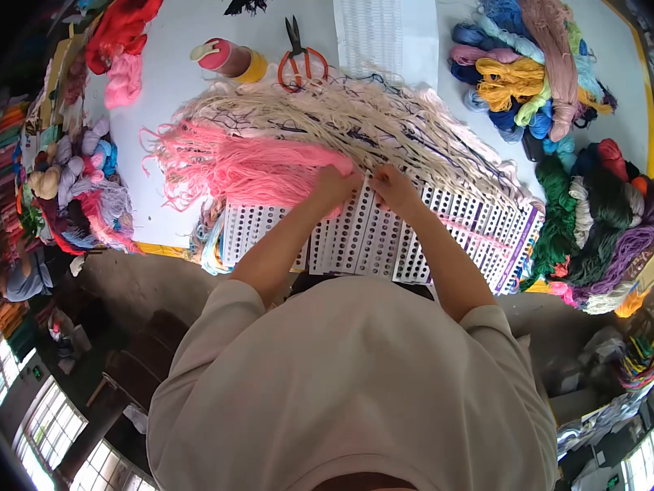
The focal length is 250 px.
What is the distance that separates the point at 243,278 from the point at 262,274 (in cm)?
3.0

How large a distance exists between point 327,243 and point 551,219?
588mm

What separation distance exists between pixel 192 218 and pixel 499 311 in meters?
0.778

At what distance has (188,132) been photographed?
0.525m

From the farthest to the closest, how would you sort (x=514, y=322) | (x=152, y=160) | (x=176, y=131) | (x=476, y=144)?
(x=514, y=322), (x=152, y=160), (x=176, y=131), (x=476, y=144)

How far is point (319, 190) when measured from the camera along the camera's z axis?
0.421m

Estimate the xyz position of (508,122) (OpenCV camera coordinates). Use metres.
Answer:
(0.379, -0.271, 0.383)

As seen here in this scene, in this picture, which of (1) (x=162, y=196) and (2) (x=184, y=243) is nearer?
(1) (x=162, y=196)

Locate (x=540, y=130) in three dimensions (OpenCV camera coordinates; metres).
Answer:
(0.454, -0.259, 0.349)

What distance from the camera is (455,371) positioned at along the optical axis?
19.2 centimetres

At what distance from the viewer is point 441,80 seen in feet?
1.416

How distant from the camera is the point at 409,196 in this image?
41.4cm

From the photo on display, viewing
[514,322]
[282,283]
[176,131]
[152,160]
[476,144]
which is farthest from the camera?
[514,322]

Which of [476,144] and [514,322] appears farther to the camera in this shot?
[514,322]

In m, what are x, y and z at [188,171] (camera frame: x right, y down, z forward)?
(-0.388, -0.207, 0.602)

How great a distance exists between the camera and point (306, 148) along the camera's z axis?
496 mm

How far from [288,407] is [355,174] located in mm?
418

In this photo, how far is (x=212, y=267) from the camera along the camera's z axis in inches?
26.02

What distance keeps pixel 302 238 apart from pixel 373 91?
0.335 meters

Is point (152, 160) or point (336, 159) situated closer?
point (336, 159)

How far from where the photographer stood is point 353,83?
441 mm

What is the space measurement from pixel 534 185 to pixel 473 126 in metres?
0.225

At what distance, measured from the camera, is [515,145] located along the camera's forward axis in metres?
0.429
